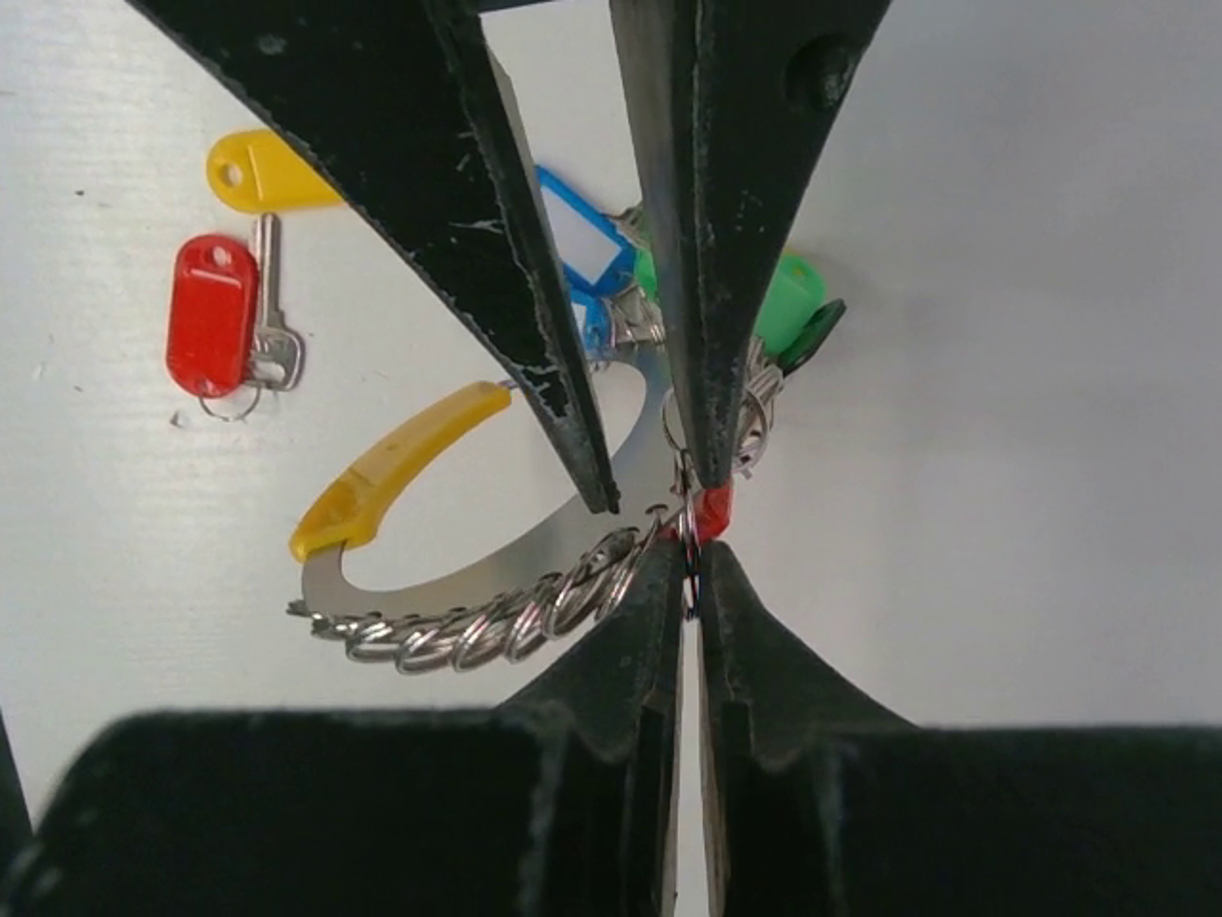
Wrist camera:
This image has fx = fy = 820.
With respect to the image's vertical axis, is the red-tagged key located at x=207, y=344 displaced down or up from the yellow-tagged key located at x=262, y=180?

Down.

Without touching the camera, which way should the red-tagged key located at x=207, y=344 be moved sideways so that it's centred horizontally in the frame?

Right.

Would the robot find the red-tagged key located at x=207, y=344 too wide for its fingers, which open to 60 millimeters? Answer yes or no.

No.

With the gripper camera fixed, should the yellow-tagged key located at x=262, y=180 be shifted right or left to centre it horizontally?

Right.

